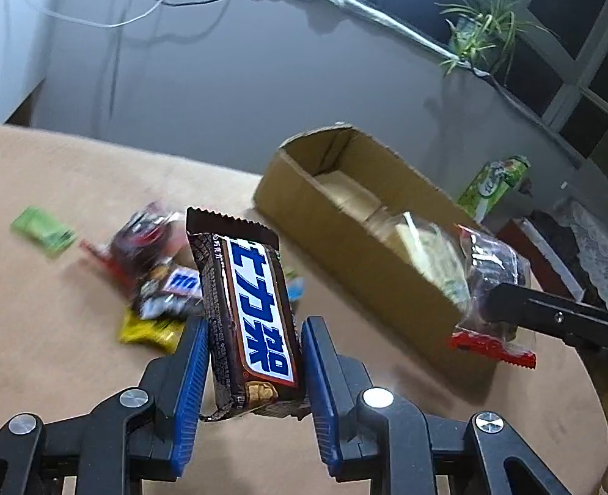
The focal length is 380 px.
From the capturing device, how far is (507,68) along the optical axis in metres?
0.740

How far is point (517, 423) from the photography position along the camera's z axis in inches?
11.38

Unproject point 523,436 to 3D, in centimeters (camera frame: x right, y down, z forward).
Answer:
(21.4, 17.8, 28.0)

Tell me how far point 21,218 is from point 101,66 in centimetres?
52.4

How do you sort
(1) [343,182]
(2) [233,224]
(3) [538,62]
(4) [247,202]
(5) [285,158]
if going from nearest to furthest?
(2) [233,224]
(5) [285,158]
(4) [247,202]
(1) [343,182]
(3) [538,62]

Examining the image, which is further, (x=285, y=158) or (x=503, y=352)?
(x=285, y=158)

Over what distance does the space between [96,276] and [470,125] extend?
3.037 ft

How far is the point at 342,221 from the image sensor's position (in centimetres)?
27.9

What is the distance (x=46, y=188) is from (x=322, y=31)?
1.940 ft

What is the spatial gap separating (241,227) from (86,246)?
13.5cm

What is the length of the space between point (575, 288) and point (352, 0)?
36.98 inches

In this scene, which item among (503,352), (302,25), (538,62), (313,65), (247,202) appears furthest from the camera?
(538,62)

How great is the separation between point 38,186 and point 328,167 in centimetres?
31.2

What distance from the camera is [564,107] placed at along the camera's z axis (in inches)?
69.25

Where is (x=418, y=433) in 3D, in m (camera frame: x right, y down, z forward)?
(0.024, 0.038, 0.068)

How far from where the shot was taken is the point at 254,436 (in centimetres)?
19.0

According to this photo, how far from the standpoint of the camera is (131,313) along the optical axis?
0.667 ft

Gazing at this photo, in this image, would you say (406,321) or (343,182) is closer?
(406,321)

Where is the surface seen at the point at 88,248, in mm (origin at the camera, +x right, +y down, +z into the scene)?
(-134, 2, 207)

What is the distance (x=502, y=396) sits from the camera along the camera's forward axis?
307 mm

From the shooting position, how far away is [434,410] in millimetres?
261

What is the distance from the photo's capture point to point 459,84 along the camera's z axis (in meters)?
0.773

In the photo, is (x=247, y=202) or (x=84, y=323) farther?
(x=247, y=202)
